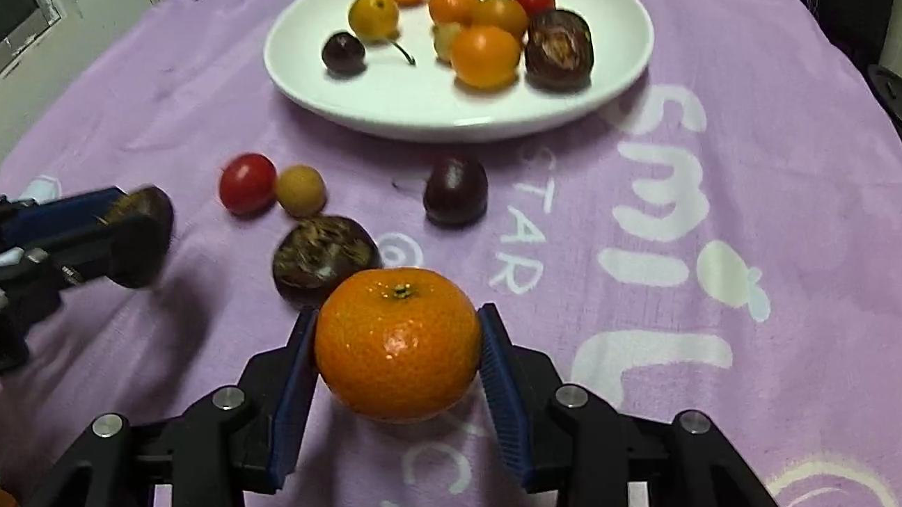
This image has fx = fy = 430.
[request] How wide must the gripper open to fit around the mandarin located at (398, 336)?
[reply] 4.2cm.
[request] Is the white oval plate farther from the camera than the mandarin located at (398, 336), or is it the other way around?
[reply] The white oval plate.
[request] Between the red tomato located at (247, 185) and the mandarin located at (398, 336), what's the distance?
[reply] 13.5cm.
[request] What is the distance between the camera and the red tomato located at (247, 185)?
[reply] 20.2cm.
